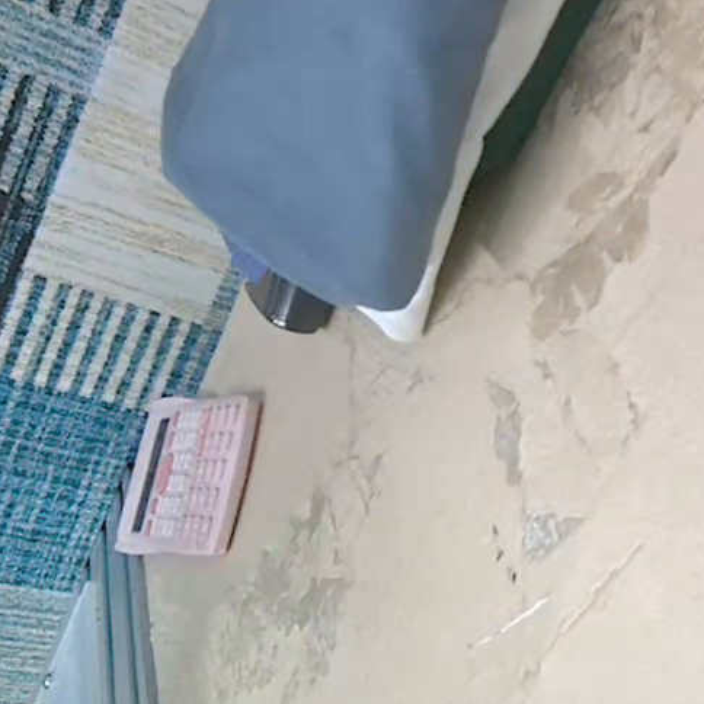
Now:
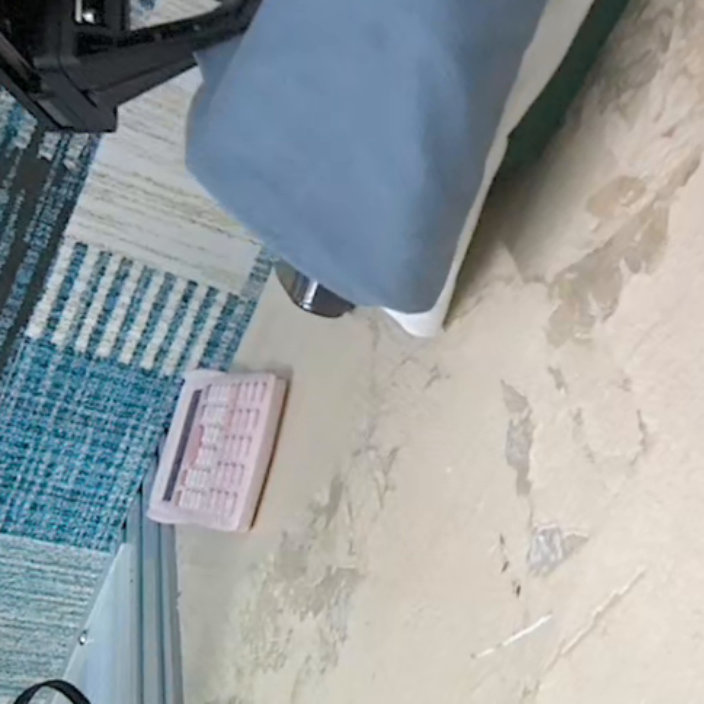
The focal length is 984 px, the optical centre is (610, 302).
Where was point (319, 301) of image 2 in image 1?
[294, 314]
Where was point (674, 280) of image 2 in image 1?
[656, 265]
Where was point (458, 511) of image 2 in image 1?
[448, 508]
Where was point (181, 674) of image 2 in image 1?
out of view
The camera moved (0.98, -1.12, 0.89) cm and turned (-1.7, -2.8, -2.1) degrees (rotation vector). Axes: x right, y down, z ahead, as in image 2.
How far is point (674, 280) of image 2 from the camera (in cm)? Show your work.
Match in image 1: (656, 265)
Lens distortion: small
Without the rotation = (656, 265) rotated by (1.7, 2.8, 2.1) degrees = (706, 238)
Shift in y = 238 - 280 = -42 px
Pixels from centre = 238 - 302 = -64 px
Depth = (focal length * move down - pixels from centre * move ahead) / shift = (984 * (-1.12) - (-64) * 0.89) / (-42) = (-1102.08 - (-56.96)) / (-42) = -1045.12 / (-42) = 24.9 cm
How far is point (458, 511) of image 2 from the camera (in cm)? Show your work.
Match in image 1: (448, 508)
Lens distortion: small, but non-square pixels can throw off triangulation
Depth ≈ 31.5 cm
